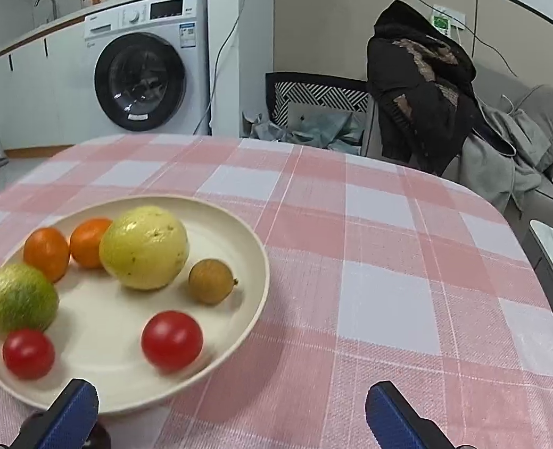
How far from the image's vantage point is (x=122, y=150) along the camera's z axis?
475 millimetres

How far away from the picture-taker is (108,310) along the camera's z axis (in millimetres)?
193

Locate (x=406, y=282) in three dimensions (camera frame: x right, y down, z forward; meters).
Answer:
(0.106, 0.042, 0.246)

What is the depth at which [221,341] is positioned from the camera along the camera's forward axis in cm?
17.6

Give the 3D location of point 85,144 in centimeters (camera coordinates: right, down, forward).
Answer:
(-34.1, -16.7, 51.9)

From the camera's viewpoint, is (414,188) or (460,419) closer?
(460,419)

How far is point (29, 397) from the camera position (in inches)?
4.59

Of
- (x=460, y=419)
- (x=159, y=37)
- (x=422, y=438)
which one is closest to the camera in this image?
(x=422, y=438)

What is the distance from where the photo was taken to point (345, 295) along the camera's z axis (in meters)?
0.227

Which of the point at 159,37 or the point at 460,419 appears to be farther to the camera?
the point at 159,37

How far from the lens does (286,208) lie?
326mm

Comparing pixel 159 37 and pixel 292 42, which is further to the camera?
pixel 292 42

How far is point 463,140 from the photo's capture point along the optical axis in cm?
91.7

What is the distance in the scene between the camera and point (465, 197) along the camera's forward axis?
41.4 centimetres

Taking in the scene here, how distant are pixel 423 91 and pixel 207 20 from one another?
3.021ft

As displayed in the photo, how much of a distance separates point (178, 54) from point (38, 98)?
1093mm

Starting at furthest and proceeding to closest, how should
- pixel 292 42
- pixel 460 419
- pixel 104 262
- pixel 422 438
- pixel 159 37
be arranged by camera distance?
pixel 292 42
pixel 159 37
pixel 104 262
pixel 460 419
pixel 422 438

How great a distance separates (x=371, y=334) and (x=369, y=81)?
3.271ft

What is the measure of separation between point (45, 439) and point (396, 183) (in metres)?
0.439

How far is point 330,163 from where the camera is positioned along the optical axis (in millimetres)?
447

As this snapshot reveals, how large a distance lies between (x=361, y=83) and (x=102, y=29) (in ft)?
4.370

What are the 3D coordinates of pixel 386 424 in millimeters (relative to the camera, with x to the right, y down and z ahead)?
(38, 61, 86)

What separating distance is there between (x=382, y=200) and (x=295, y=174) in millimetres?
109
